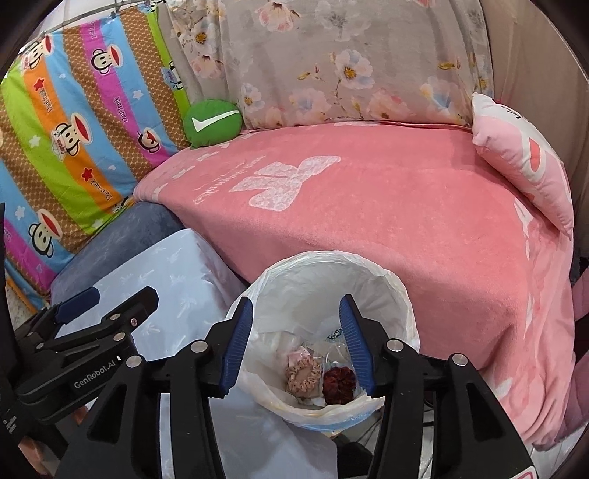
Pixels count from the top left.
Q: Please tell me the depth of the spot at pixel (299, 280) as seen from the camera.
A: about 38.4 cm
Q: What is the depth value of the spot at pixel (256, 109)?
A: about 101.3 cm
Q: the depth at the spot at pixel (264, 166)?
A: about 64.2 cm
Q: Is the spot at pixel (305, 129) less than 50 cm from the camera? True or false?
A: false
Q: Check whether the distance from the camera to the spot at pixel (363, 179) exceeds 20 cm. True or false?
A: true
